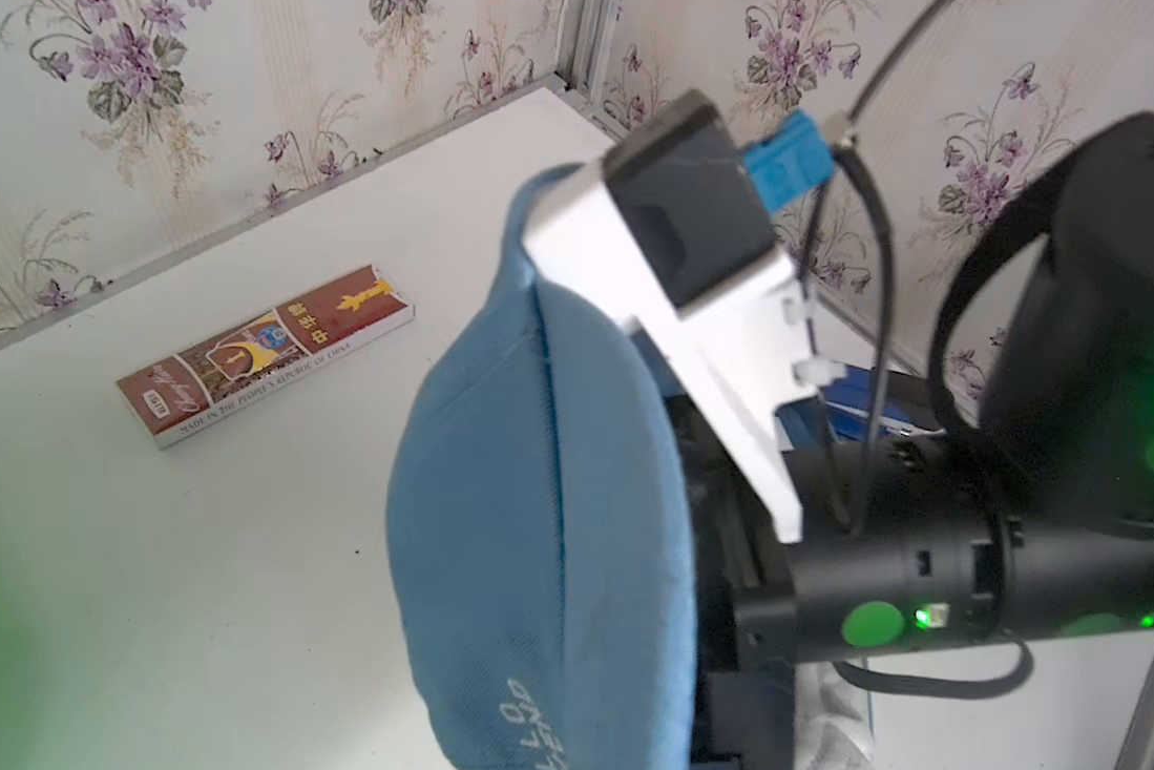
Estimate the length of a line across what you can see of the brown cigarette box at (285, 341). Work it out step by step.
Real size ≈ 18.4 cm
Endpoints: (137, 415), (392, 288)
Apparent size = √((392 - 137)² + (415 - 288)²) = 285 px
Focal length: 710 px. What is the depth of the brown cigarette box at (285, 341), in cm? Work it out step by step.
Depth = focal length × real size / apparent size = 710 × 18.4 / 285 = 45.8 cm
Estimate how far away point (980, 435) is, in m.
0.179
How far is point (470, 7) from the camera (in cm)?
63.2
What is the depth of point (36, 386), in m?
0.449
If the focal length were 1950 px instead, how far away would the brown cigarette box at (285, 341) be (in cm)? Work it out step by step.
Depth = focal length × real size / apparent size = 1950 × 18.4 / 285 = 125.9 cm
